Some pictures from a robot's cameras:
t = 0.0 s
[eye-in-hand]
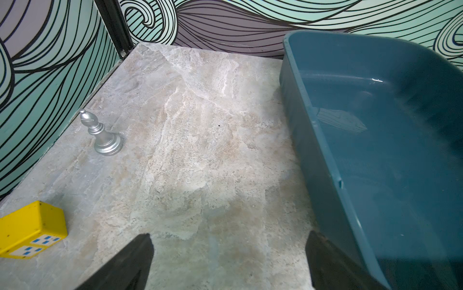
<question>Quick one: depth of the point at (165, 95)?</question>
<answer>About 0.265m.</answer>
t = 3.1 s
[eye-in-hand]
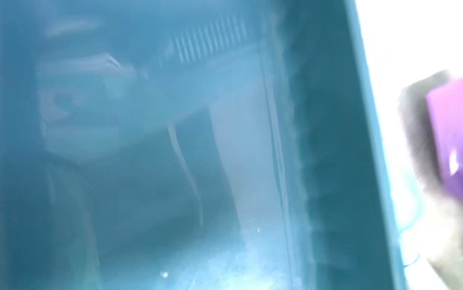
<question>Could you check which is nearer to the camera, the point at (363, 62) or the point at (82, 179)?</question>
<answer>The point at (363, 62).</answer>
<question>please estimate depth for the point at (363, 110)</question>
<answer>0.138m.</answer>
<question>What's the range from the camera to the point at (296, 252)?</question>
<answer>I'd say 0.179m.</answer>
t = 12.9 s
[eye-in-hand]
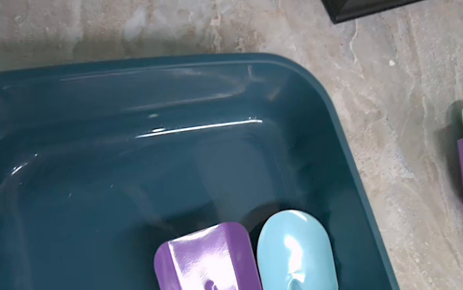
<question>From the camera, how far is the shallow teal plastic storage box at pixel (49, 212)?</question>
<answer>Estimated at 0.250m.</answer>
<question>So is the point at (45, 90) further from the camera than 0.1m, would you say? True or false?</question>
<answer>true</answer>
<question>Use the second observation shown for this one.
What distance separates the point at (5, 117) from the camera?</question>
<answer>Its depth is about 0.180m.</answer>
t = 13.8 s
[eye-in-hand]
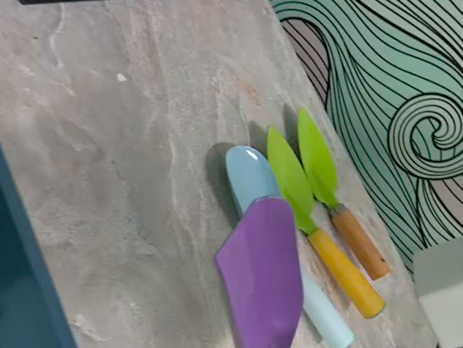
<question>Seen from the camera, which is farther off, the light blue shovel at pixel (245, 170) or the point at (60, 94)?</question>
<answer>I think the light blue shovel at pixel (245, 170).</answer>
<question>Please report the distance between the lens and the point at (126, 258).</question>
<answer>Around 0.301m.</answer>
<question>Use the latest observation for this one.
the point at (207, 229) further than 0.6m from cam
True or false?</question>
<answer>false</answer>
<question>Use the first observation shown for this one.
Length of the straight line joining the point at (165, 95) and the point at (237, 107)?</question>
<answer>I'd say 0.119m.</answer>
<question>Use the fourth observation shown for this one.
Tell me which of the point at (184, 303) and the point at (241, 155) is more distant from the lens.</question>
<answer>The point at (241, 155) is further away.</answer>
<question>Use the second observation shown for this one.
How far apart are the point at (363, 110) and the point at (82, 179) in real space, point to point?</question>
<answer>About 0.177m, straight-line.</answer>
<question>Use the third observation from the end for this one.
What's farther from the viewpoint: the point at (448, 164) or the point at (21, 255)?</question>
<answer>The point at (448, 164) sits farther back.</answer>
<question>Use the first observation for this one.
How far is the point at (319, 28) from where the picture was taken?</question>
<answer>It's 0.332m away.</answer>
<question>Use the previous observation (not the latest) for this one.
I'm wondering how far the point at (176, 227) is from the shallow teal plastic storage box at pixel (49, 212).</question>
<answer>Best guess: 0.079m.</answer>
